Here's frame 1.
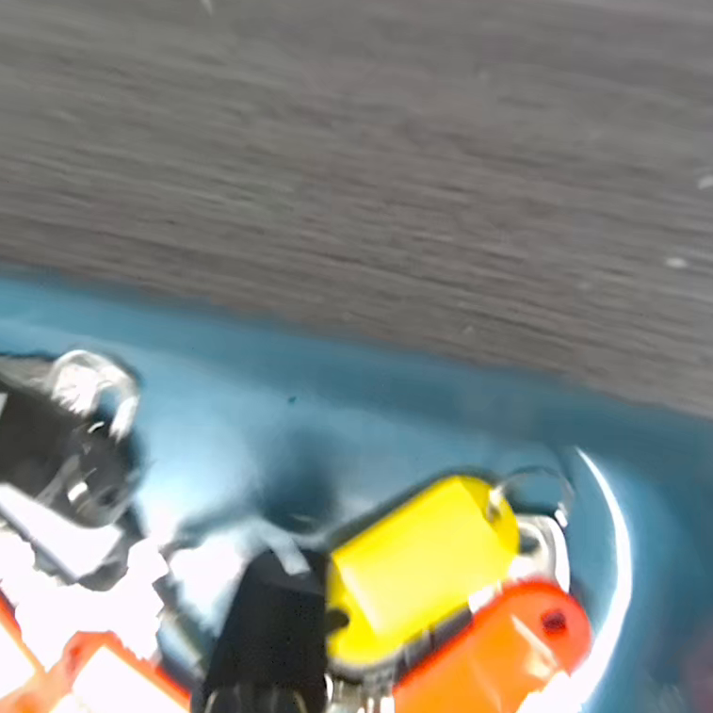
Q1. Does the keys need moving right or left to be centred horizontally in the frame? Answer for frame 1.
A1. right

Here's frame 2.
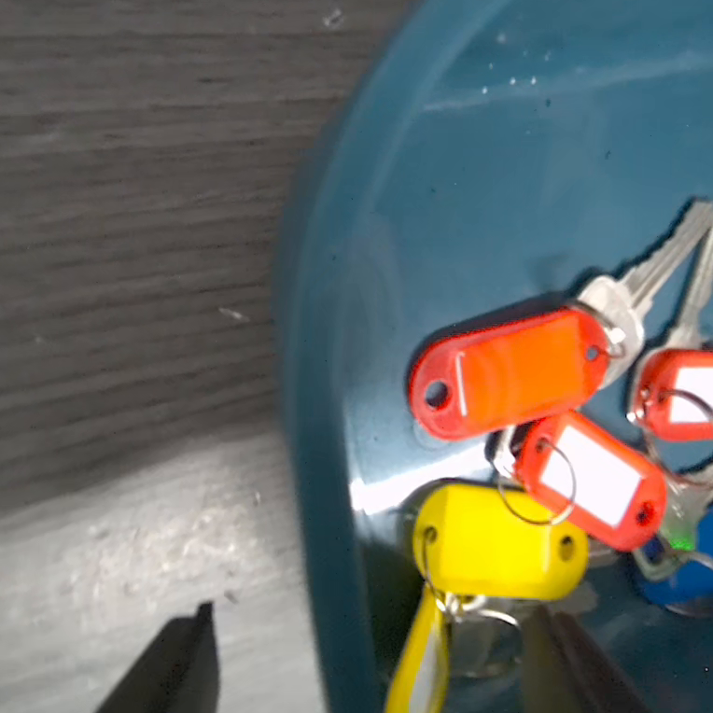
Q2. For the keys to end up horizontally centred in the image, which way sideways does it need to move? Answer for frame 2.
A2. left

